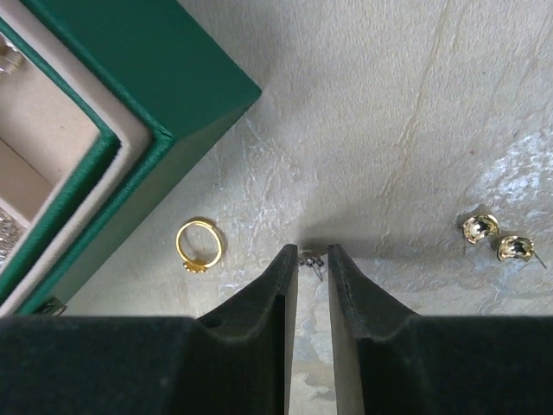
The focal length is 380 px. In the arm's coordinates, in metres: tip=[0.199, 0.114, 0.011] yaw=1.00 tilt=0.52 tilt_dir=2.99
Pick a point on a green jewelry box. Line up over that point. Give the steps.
Green jewelry box: pixel (137, 41)
Spot straight below the gripper: (315, 245)
Offset right in the picture ≈ -0.036 m
Offset up in the picture ≈ 0.077 m
Picture right, in the arm's axes = (cos(yaw), sin(yaw)) = (cos(1.00), sin(1.00)) = (0.540, 0.841)
Picture up, in the arm's axes = (-sin(yaw), cos(yaw)) = (-0.841, 0.540)
Move = offset right × picture right + offset up × picture up = -0.036 × (0.540, 0.841) + 0.077 × (-0.841, 0.540) = (-0.084, 0.011) m
Target = tip + move = (0.199, 0.114) + (-0.084, 0.011) = (0.115, 0.125) m
Distance to move = √((-0.084)² + 0.011²) = 0.085 m
Already lined up (within 0.02 m)? 0.085 ≥ 0.02, so no
